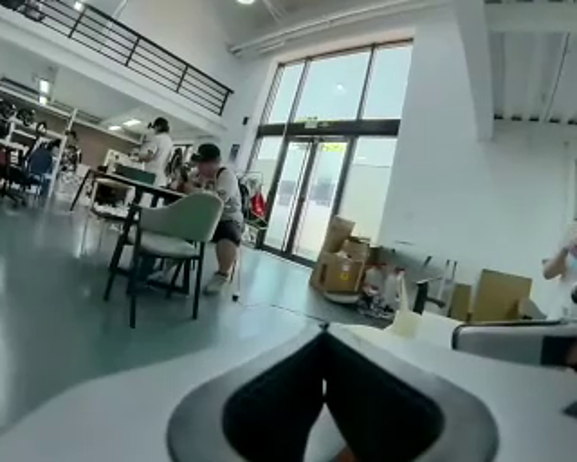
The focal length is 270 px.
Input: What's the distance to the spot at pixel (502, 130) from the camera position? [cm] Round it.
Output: About 269 cm
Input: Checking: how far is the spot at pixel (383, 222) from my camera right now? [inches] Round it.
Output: About 144 in
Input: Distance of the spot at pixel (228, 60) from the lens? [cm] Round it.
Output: About 627 cm
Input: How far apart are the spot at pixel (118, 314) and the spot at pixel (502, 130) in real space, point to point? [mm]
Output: About 4242 mm
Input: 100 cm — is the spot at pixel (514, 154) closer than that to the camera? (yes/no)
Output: No
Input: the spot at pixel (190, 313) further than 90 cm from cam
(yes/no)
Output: Yes
